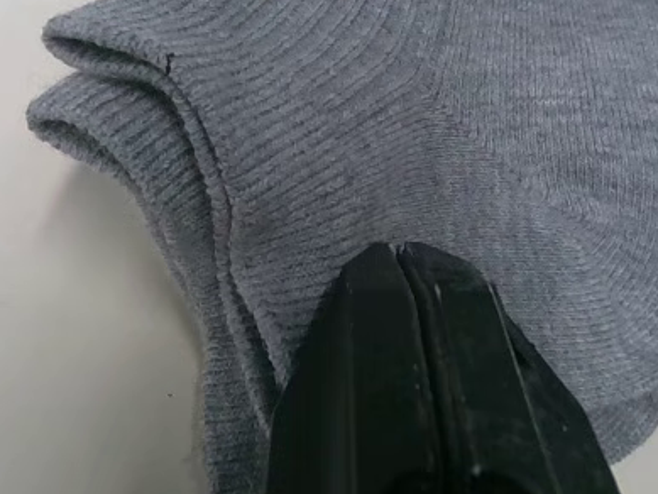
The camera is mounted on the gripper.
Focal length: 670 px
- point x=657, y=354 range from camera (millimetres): 97
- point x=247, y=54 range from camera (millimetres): 94
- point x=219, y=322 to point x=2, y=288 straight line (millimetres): 47
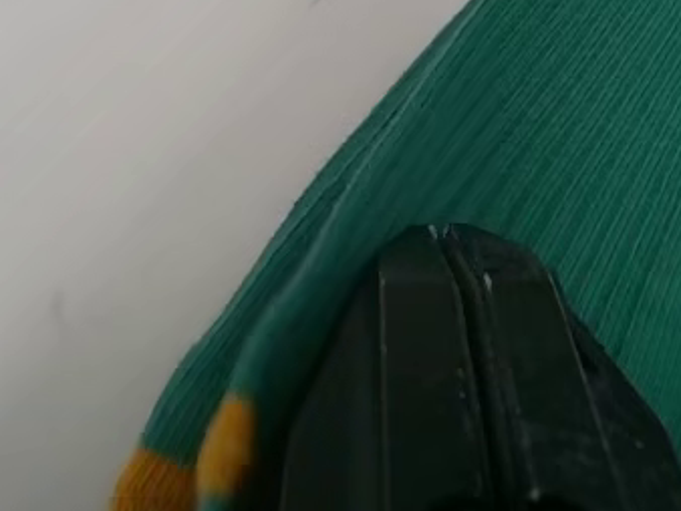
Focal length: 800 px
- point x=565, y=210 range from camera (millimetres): 98
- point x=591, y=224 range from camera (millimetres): 97
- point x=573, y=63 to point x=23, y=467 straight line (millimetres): 87
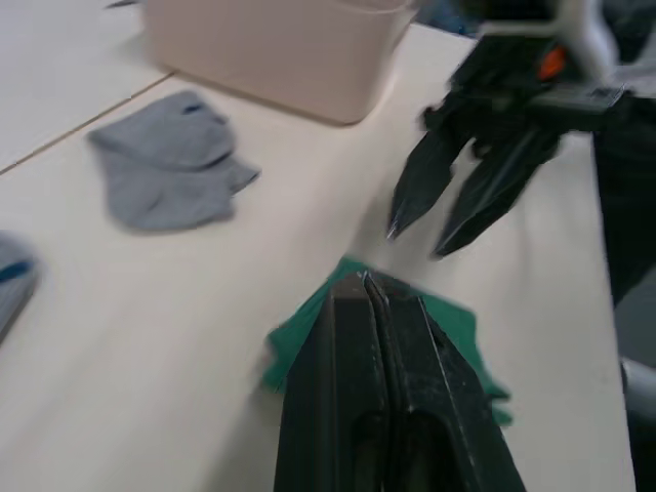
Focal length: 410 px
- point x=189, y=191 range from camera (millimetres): 267
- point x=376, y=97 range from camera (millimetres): 376
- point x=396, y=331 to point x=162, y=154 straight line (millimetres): 257
